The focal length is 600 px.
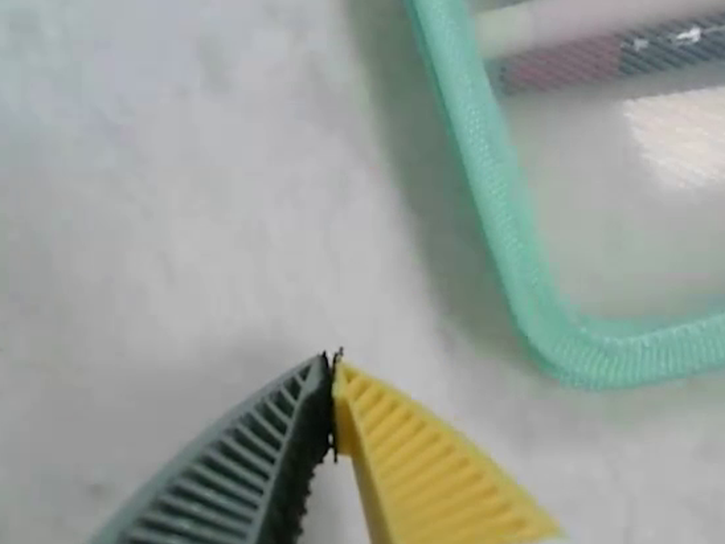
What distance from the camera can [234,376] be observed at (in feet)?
0.57

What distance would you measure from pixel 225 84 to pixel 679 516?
0.598 ft

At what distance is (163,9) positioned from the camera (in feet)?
0.62

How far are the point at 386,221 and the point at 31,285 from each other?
109 mm

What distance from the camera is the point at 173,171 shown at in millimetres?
184

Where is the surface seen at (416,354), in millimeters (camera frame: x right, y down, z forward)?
(16, 24, 175)

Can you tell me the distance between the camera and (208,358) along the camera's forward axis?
17.6 centimetres

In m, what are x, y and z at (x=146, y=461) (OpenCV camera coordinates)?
(-0.062, 0.055, 0.174)

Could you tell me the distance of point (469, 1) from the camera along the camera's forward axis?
0.588 feet

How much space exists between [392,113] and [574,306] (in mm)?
79

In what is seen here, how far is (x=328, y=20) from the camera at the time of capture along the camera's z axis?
18.5 cm

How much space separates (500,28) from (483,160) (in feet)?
0.14

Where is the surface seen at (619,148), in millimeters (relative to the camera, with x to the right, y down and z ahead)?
(78, -37, 180)

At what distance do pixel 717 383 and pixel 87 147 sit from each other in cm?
19.9

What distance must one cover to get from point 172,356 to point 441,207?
0.09 metres

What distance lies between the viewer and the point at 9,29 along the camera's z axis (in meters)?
0.19

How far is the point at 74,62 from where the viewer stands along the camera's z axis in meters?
0.19

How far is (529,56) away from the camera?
177 millimetres
